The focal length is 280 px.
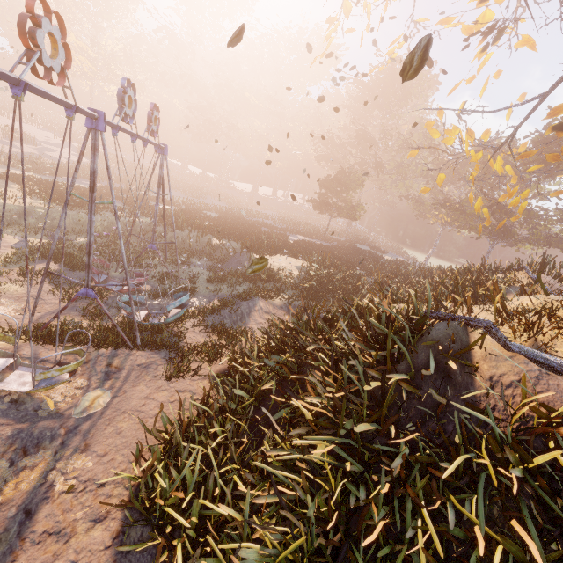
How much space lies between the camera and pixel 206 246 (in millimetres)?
20750

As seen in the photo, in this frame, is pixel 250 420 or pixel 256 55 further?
pixel 256 55

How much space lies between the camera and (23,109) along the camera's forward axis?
55781 mm

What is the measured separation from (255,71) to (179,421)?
216 ft

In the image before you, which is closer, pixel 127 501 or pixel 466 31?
pixel 127 501

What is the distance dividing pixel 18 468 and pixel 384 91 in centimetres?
5090

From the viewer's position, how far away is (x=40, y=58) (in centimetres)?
455

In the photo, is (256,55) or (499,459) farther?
(256,55)

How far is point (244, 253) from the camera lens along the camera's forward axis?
19219 millimetres

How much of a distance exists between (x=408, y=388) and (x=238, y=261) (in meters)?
14.9

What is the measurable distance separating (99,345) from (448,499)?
8.80 m

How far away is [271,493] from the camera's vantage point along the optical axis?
4.54 metres

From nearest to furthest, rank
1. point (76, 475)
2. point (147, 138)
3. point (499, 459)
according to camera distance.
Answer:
point (499, 459) → point (76, 475) → point (147, 138)

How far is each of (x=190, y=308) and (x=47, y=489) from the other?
8071 mm

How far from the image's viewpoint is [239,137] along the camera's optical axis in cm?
5322

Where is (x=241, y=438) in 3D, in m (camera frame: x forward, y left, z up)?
(5.95, 0.85, -3.32)

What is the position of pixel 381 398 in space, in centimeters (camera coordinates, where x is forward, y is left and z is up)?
(468, -166, -194)

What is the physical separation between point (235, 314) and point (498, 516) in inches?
402

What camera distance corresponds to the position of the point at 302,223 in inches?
1908

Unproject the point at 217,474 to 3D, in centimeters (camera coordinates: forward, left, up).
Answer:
(490, 111, -336)

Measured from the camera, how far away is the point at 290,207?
79750 mm

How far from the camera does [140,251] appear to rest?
1741cm

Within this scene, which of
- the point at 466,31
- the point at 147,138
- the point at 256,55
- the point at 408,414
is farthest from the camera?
the point at 256,55
